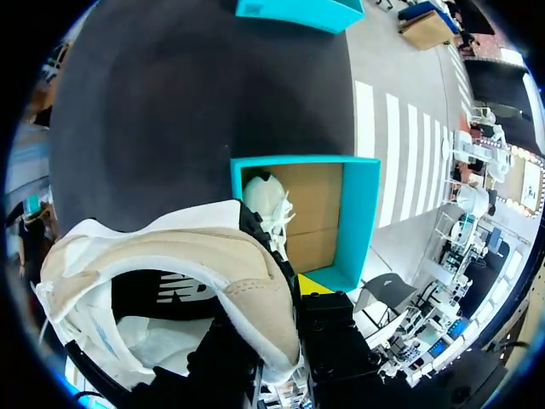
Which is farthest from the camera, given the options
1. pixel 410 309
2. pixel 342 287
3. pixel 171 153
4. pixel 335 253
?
pixel 410 309

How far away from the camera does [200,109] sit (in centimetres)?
31.1

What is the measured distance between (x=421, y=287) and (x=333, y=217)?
5148 millimetres

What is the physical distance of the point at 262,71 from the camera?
323 millimetres

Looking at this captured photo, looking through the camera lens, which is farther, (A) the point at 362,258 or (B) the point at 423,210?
(B) the point at 423,210

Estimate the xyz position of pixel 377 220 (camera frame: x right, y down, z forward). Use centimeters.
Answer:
(101.3, 11.4, 176.7)

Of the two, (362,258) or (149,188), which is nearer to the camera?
(149,188)

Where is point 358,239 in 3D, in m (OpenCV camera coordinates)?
(0.197, 0.077, 0.443)

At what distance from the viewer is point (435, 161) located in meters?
1.95

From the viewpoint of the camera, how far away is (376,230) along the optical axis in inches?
71.57

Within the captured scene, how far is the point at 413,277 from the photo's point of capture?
9.517 feet

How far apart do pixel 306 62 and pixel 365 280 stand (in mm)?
2417

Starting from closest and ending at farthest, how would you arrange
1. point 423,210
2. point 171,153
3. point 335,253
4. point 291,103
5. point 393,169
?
point 171,153
point 291,103
point 335,253
point 393,169
point 423,210

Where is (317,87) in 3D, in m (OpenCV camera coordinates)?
(0.083, -0.313, 0.376)

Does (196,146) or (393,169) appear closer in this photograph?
(196,146)

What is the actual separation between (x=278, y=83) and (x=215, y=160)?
0.772 ft

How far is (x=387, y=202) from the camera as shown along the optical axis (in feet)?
5.70

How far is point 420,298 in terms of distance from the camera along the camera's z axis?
368.7 centimetres

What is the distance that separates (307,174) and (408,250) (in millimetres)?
2816

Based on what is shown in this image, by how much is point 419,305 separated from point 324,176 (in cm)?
582.2

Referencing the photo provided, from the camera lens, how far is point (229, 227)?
0.10 metres

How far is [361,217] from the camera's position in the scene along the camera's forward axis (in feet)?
1.40

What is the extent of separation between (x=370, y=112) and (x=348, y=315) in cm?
173.0
